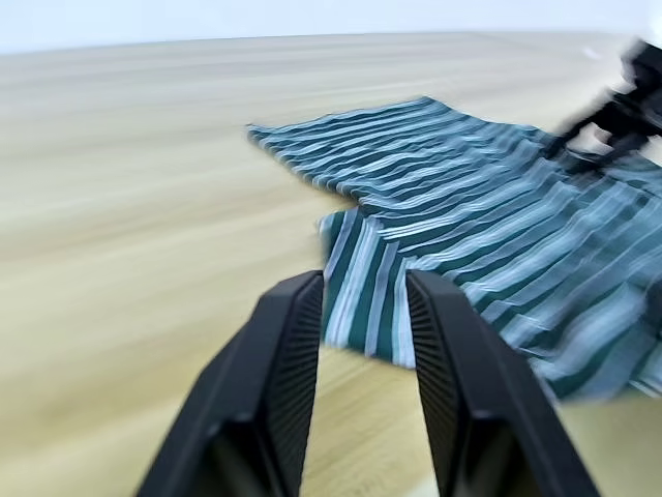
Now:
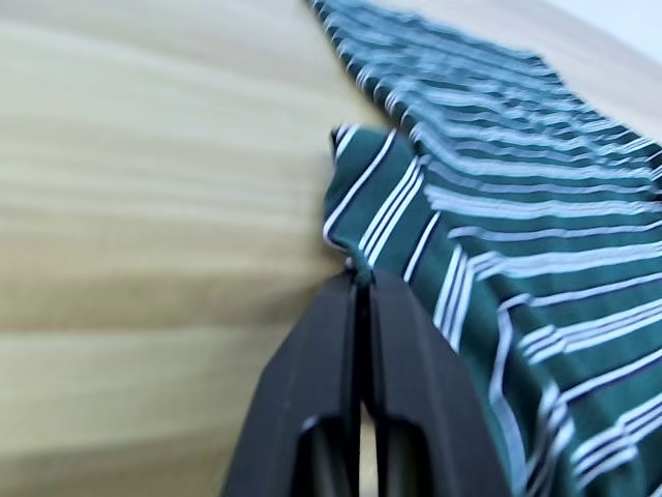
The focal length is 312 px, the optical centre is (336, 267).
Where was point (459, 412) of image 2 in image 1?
on the gripper
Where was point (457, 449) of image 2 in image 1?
on the gripper
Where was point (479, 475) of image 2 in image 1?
on the gripper
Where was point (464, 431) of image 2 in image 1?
on the gripper
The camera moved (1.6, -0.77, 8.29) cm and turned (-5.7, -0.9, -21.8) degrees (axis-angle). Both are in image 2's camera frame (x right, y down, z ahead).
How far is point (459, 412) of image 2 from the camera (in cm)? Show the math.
Match in image 1: it moves with the camera, so can't triangulate
Depth by eye ≈ 5.2 cm
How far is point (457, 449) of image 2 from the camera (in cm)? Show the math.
Match in image 1: it moves with the camera, so can't triangulate
Depth by eye ≈ 4.7 cm
